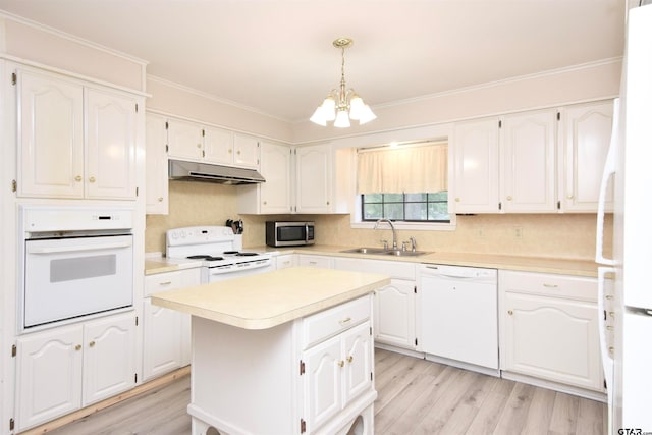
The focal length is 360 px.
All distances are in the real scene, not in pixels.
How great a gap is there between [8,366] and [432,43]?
3.30 meters

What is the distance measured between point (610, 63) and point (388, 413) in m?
3.04

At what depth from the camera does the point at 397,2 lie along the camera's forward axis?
6.56ft

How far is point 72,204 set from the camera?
7.69 ft

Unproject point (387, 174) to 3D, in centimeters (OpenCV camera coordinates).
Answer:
(71, -49, 413)

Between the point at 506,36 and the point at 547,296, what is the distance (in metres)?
1.87

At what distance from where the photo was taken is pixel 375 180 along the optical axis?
4230mm

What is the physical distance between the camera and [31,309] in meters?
2.15

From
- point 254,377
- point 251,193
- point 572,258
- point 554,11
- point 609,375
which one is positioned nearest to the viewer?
point 609,375

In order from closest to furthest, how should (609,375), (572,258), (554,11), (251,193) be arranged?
(609,375) < (554,11) < (572,258) < (251,193)

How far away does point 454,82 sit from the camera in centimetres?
321

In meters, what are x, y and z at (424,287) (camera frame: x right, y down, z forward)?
(0.88, 0.63, 3.21)

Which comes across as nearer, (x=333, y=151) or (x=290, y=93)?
(x=290, y=93)

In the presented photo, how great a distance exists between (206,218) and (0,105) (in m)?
2.02

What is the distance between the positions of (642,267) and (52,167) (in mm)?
2858

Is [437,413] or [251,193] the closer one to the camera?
[437,413]

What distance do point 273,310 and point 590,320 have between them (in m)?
2.33

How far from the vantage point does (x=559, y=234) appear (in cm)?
313

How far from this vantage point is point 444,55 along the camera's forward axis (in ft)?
8.77

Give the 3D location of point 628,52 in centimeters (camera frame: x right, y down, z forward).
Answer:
(71, -39, 85)

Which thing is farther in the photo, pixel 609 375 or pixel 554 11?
pixel 554 11

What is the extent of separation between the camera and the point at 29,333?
7.04 ft

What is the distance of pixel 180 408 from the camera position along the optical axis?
2.51m
